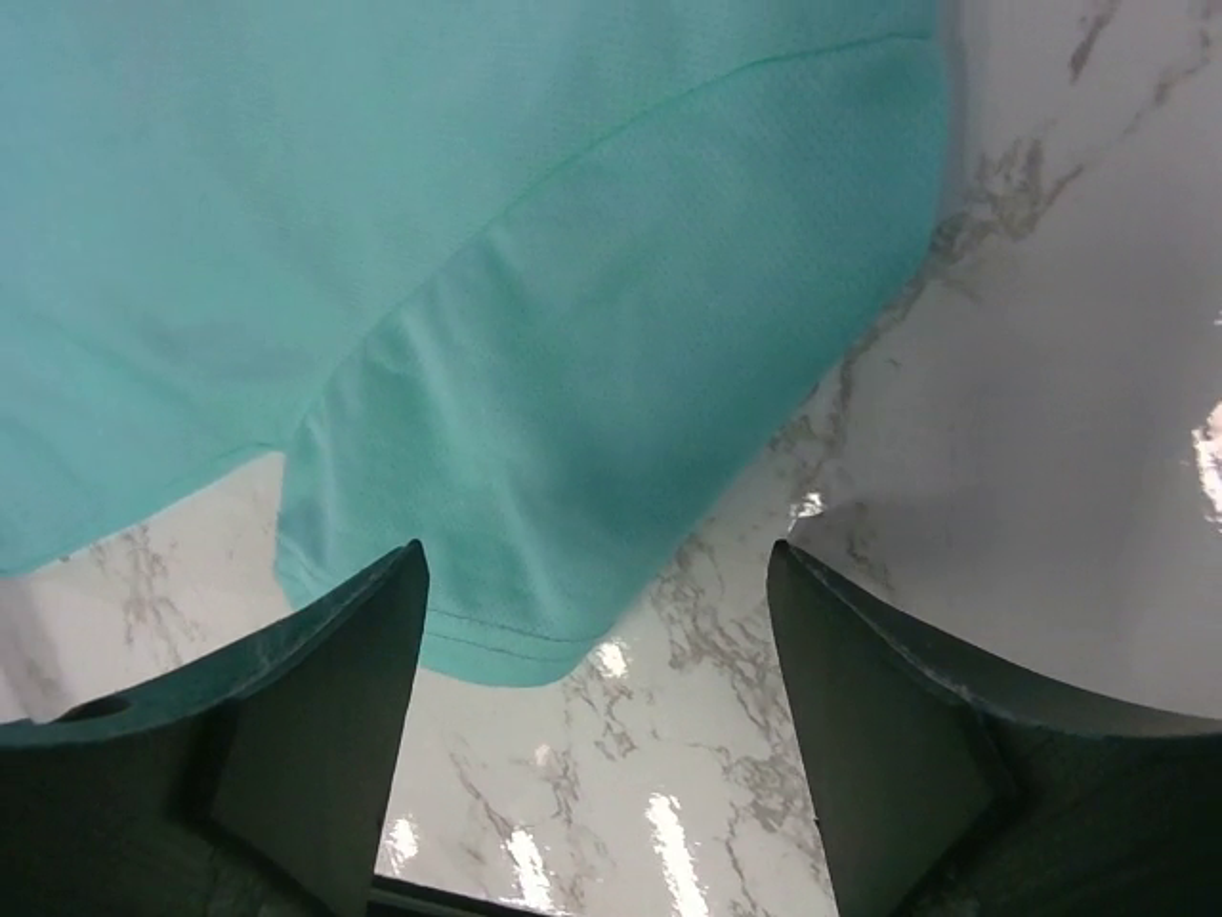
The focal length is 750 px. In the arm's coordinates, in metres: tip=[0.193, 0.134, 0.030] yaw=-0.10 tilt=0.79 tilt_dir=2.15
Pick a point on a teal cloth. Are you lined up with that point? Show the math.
Teal cloth: pixel (516, 262)
Going straight down, the gripper lands at: (639, 538)
Error right in the image ≈ -0.032 m
Error up in the image ≈ 0.057 m
Image right, in the arm's axes = (cos(yaw), sin(yaw)) = (cos(-0.10), sin(-0.10)) = (0.995, -0.100)
Image up, in the arm's axes = (-sin(yaw), cos(yaw)) = (0.100, 0.995)
Move = error right × image right + error up × image up = -0.032 × (0.995, -0.100) + 0.057 × (0.100, 0.995) = (-0.026, 0.060) m
Target = tip + move = (0.193, 0.134) + (-0.026, 0.060) = (0.167, 0.194) m
Length of the move = √((-0.026)² + 0.060²) = 0.065 m
Lined up (within 0.02 m)? 0.065 ≥ 0.02, so no
